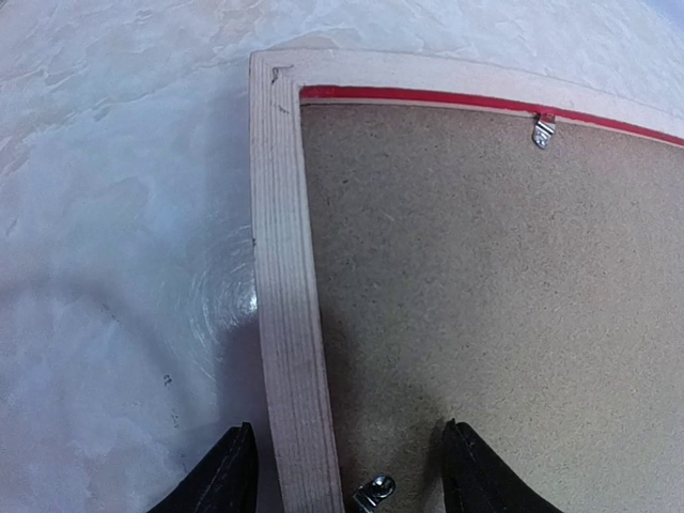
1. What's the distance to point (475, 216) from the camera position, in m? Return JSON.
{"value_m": 0.12}
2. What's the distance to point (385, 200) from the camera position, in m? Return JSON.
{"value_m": 0.12}
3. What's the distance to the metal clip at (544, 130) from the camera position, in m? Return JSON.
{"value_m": 0.13}
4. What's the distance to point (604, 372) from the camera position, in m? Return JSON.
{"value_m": 0.12}
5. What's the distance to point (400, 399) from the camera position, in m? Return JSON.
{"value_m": 0.10}
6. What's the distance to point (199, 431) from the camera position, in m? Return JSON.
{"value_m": 0.10}
